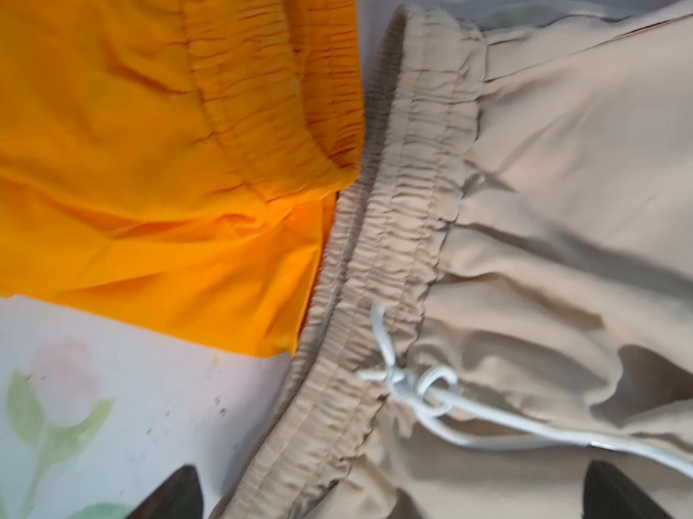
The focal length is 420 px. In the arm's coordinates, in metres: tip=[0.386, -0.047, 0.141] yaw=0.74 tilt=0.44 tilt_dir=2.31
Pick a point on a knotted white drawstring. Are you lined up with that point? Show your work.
Knotted white drawstring: at (413, 387)
Going straight down, the gripper lands at: (386, 342)
Error right in the image ≈ 0.012 m
Error up in the image ≈ -0.021 m
Image right, in the arm's axes = (cos(yaw), sin(yaw)) = (cos(0.74), sin(0.74)) = (0.738, 0.674)
Image up, in the arm's axes = (-sin(yaw), cos(yaw)) = (-0.674, 0.738)
Move = error right * image right + error up * image up = 0.012 * (0.738, 0.674) + (-0.021) * (-0.674, 0.738) = (0.023, -0.007) m
Goal = tip + move = (0.386, -0.047) + (0.023, -0.007) = (0.409, -0.054) m
Length of the move = sqrt(0.023^2 + (-0.007)^2) = 0.024 m
Lined up (within 0.02 m)? 0.024 >= 0.02, so no
